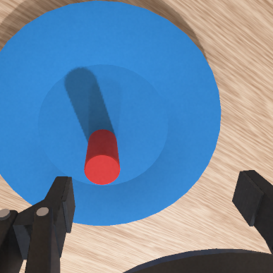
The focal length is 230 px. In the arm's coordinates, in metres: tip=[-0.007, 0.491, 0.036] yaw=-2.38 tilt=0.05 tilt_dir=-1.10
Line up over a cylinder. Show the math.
Cylinder: pixel (102, 158)
Spot straight below the gripper: (130, 116)
Error right in the image ≈ -0.029 m
Error up in the image ≈ -0.016 m
Image right, in the arm's axes = (cos(yaw), sin(yaw)) = (cos(-2.38), sin(-2.38)) = (-0.724, -0.690)
Image up, in the arm's axes = (-sin(yaw), cos(yaw)) = (0.690, -0.724)
Move = error right × image right + error up × image up = -0.029 × (-0.724, -0.690) + (-0.016) × (0.690, -0.724) = (0.010, 0.032) m
New position = tip + move = (-0.007, 0.491) + (0.010, 0.032) = (0.003, 0.523) m
Length of the move = √(0.010² + 0.032²) = 0.034 m
Lined up to begin with (within 0.02 m)? 0.034 ≥ 0.02, so no
